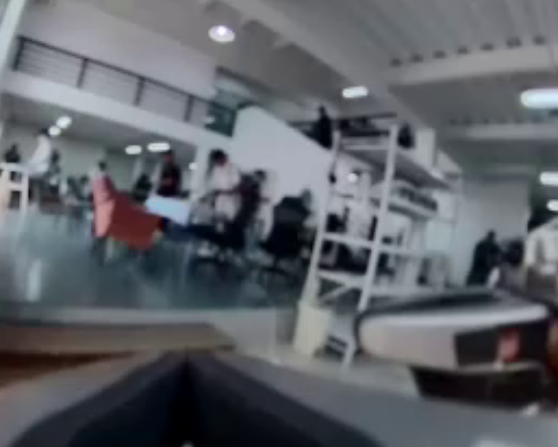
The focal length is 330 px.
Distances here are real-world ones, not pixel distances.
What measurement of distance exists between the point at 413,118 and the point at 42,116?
6.098 meters

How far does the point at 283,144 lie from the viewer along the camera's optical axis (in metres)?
6.075

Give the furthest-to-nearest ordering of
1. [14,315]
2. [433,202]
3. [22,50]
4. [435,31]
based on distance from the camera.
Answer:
[22,50] → [433,202] → [435,31] → [14,315]

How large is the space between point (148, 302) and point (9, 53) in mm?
5568

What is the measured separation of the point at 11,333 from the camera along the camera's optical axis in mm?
1276

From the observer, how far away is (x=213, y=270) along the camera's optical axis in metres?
3.855

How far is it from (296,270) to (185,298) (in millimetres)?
2336

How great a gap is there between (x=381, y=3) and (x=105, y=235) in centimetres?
310.5

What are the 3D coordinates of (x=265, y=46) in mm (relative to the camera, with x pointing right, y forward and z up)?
(-129, 6403, 3735)

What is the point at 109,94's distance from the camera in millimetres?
5590

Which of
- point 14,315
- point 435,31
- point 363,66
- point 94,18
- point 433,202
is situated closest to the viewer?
point 14,315

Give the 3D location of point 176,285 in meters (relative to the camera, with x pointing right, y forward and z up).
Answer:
(-0.898, 2.839, -0.578)

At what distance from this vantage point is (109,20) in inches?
209.40

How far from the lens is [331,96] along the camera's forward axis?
685.7 centimetres

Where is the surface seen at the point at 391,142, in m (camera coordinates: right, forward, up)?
(0.939, 2.673, 0.643)

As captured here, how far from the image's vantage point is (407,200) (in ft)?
10.162

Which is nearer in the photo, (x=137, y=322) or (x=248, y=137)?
(x=137, y=322)

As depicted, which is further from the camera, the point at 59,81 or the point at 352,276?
the point at 59,81

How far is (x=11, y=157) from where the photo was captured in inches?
165.44

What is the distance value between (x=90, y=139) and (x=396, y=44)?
17.598 ft

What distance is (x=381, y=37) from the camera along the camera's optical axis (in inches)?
112.95

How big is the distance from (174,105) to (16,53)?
3.479 meters
